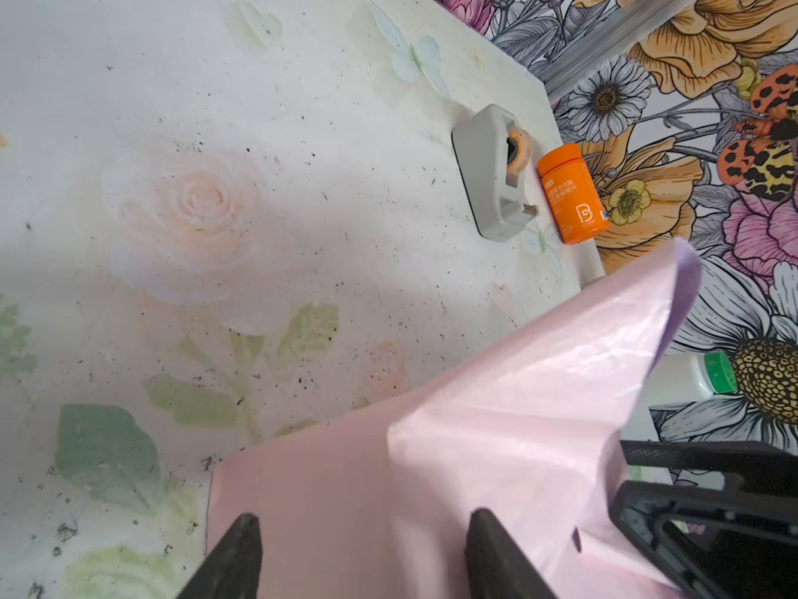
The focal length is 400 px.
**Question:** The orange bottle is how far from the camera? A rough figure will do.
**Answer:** about 50 centimetres

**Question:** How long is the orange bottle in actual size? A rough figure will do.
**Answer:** about 11 centimetres

